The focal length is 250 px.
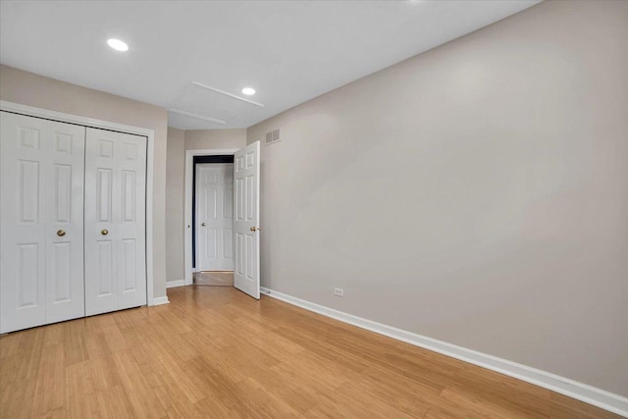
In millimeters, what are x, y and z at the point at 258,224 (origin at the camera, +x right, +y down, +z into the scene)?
(-785, 208, 3562)

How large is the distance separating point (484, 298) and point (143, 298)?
12.4 ft

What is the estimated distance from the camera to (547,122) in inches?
67.7

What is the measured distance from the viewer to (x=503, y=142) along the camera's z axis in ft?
6.15

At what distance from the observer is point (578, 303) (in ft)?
5.28

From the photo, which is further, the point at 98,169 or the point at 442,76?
the point at 98,169

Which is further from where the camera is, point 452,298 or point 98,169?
point 98,169

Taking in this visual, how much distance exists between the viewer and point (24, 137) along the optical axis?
2.54 meters

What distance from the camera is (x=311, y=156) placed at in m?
3.22

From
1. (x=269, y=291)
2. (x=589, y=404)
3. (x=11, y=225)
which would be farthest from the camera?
(x=269, y=291)

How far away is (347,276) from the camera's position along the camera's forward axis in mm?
2803

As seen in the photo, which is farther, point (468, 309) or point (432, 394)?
point (468, 309)

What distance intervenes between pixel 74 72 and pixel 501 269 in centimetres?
431

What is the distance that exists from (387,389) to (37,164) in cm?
385

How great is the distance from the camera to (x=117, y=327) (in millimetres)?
2625

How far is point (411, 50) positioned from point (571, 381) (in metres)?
2.72

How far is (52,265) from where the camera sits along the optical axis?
2.67 m

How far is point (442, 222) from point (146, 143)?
361 cm

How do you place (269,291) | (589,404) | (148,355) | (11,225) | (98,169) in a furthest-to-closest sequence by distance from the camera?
(269,291)
(98,169)
(11,225)
(148,355)
(589,404)

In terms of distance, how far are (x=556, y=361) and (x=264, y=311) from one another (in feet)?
8.70

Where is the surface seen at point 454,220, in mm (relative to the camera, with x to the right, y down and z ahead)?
(1172, 90, 2094)

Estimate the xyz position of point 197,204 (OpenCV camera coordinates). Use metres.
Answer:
(-2.40, -0.10, 5.18)

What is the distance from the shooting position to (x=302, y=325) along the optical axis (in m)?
2.73
